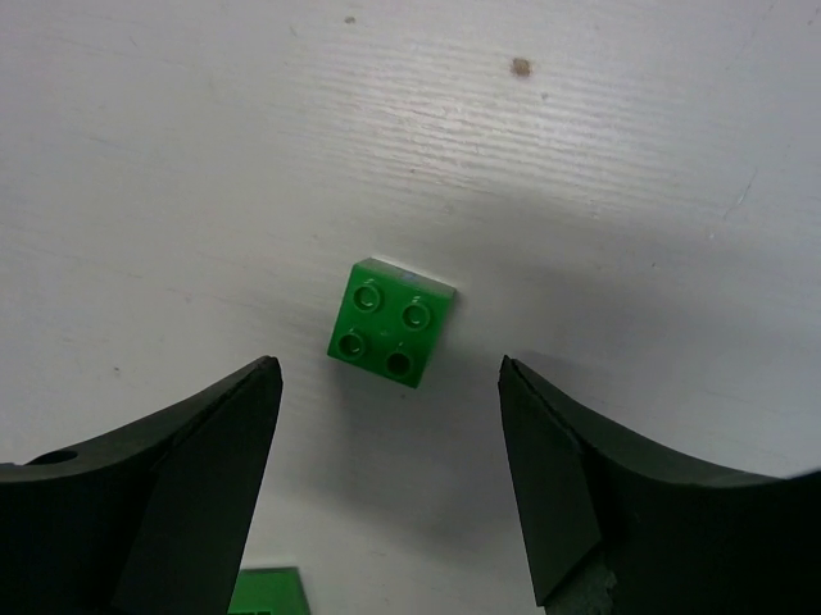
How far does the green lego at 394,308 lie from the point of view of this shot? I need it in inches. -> 6.1
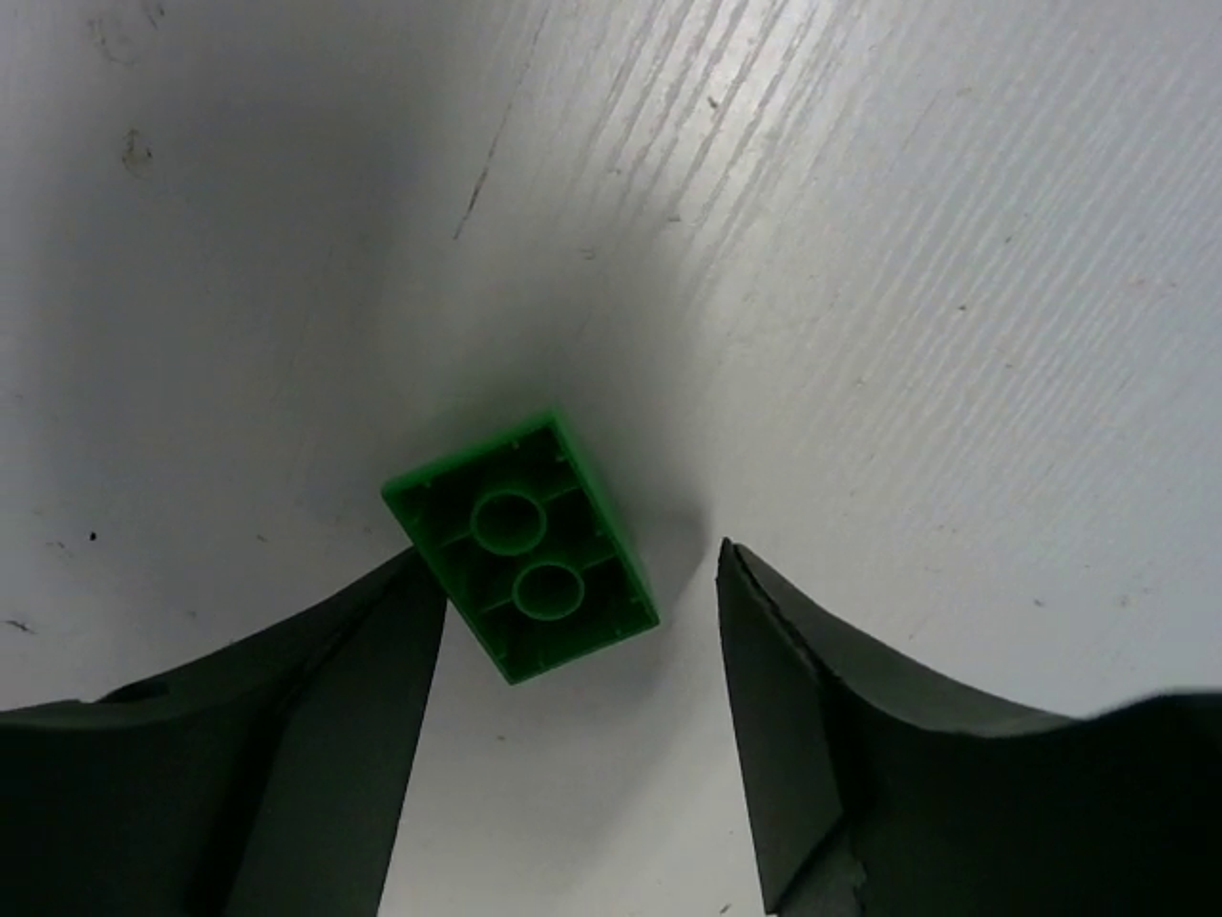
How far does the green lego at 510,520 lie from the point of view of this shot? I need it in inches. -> 5.2
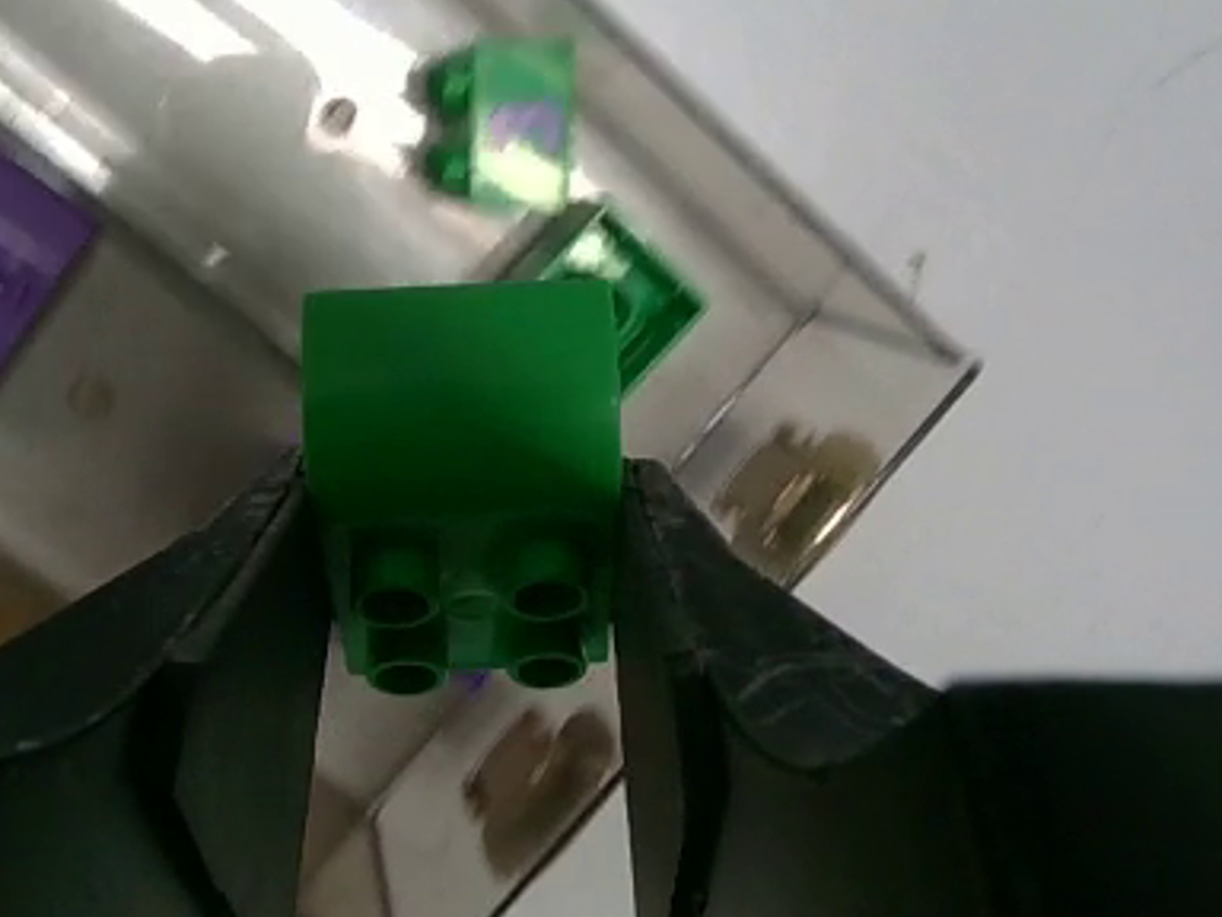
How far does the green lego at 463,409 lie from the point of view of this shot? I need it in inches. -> 5.1
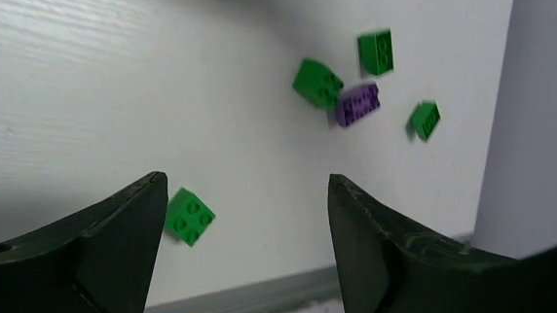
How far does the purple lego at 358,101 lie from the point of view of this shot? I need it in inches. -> 16.3
